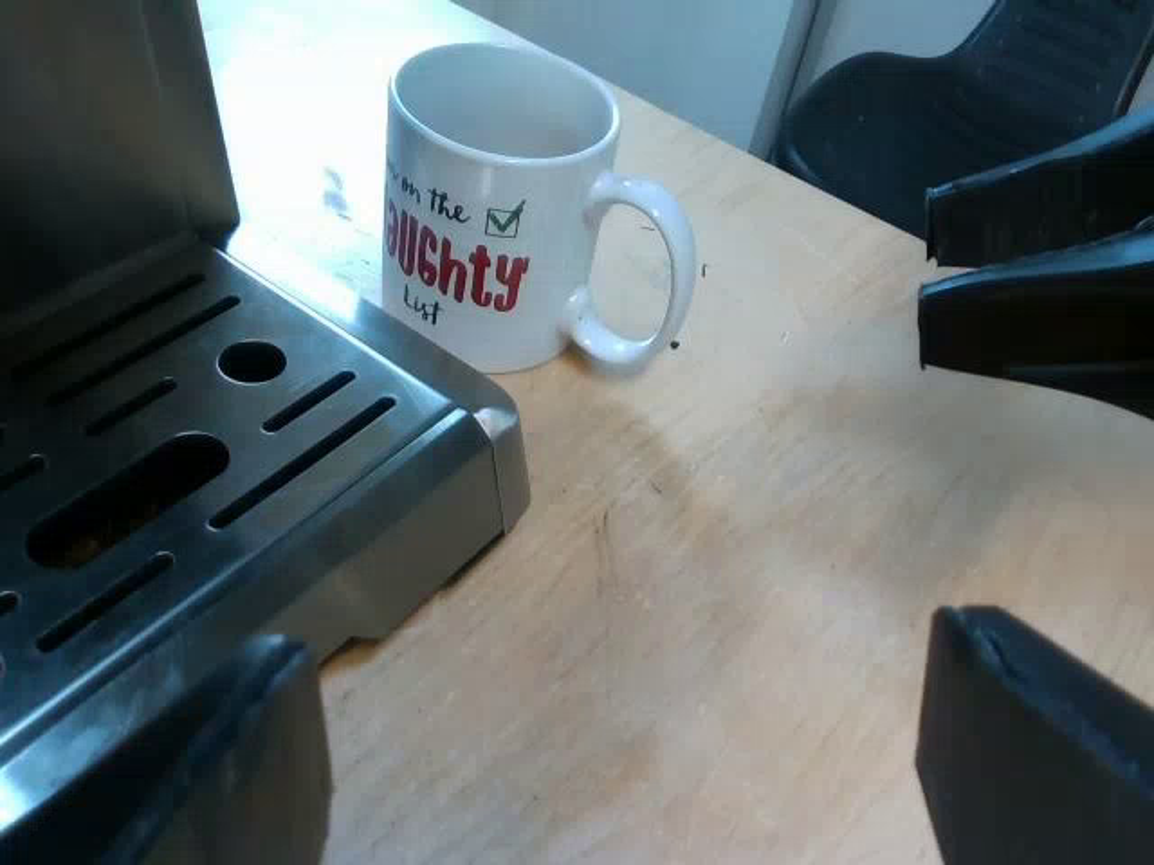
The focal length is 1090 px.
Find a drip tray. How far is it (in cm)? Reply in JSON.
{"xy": [229, 467], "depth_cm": 29.0}
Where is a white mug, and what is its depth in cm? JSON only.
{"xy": [502, 184], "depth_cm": 35.7}
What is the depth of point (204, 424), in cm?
29.9
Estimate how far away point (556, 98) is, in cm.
41.1
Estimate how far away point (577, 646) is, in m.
0.340
